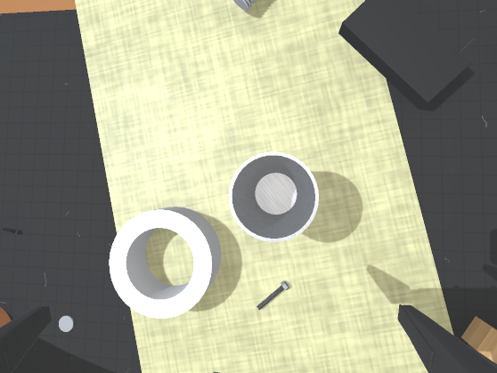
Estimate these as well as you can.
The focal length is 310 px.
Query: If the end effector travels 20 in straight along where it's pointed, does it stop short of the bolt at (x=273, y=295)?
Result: nope
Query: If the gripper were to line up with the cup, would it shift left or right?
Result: right
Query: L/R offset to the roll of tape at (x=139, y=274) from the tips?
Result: 4.7 in left
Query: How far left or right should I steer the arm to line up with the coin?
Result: 8.8 in left
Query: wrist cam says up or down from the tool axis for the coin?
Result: down
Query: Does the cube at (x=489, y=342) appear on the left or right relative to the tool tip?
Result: right
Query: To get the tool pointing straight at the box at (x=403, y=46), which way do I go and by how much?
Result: 6.8 in right; 4.5 in up
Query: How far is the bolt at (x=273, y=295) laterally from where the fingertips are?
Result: 1.4 in right
